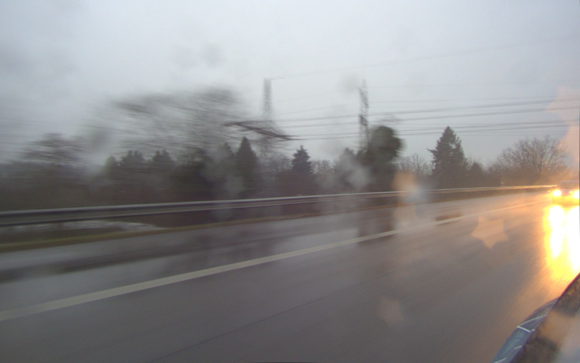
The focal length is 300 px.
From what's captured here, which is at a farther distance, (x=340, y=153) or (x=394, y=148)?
(x=340, y=153)

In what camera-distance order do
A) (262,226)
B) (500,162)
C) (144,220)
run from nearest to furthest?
(262,226)
(144,220)
(500,162)

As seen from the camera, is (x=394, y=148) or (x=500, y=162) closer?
(x=394, y=148)

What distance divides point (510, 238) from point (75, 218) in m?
10.7

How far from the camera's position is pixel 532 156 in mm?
65873

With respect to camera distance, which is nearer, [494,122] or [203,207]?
[203,207]

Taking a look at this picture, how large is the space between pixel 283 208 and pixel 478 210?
9031 millimetres

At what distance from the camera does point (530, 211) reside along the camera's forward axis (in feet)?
45.4

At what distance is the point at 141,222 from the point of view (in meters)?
11.5

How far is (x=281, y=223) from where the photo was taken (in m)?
9.80

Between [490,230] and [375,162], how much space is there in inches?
518

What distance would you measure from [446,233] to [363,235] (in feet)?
46.2

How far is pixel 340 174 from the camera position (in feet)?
250

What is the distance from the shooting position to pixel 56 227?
9.70 meters

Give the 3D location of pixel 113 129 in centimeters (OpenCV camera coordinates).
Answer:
(-884, -241, 1534)

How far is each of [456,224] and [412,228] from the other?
1943 mm

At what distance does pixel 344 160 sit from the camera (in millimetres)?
76362

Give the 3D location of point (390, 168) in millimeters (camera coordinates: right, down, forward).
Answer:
(7694, -668, 22075)

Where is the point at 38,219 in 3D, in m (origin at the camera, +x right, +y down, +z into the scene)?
(-5.60, 0.89, 6.77)

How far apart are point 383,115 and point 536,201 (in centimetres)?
1162

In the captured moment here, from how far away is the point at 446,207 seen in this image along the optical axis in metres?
14.7

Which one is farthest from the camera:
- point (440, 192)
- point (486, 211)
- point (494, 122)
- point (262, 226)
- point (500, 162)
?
point (500, 162)

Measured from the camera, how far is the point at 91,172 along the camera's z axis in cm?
1458
